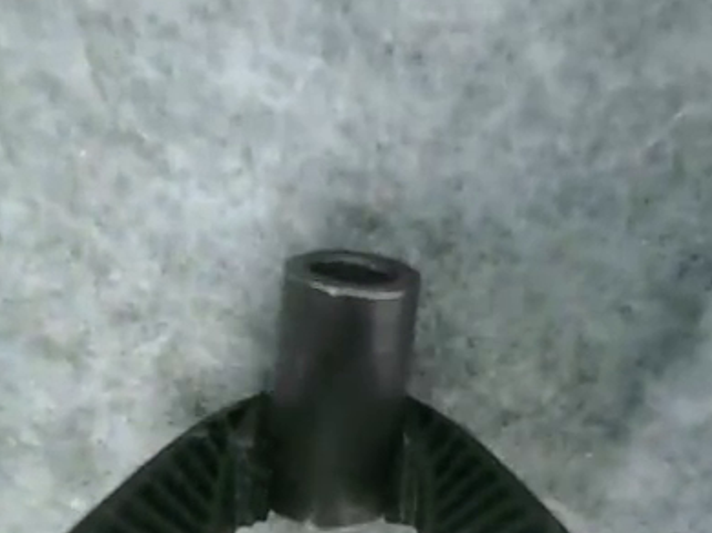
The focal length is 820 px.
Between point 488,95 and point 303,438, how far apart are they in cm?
5.2

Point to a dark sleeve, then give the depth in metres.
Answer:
[345, 365], 0.105 metres

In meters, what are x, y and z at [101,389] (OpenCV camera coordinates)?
(-0.037, 0.018, 0.122)

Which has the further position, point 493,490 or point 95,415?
point 95,415

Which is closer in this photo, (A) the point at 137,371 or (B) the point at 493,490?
(B) the point at 493,490

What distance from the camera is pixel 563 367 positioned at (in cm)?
11.8

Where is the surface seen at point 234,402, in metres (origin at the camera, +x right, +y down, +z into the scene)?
(-0.018, 0.020, 0.122)

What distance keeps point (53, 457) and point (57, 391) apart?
1.1cm

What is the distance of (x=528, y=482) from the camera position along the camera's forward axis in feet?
0.404

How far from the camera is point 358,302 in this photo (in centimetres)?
10.3

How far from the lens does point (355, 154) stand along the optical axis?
11.2 cm

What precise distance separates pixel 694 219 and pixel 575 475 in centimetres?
4.2

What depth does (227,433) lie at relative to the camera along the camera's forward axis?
11.1 centimetres

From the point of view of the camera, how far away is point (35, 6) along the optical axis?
0.108 m

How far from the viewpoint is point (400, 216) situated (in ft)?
0.374

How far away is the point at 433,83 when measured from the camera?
0.109 m

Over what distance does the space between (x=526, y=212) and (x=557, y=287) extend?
12 millimetres

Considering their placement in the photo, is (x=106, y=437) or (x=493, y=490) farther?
(x=106, y=437)
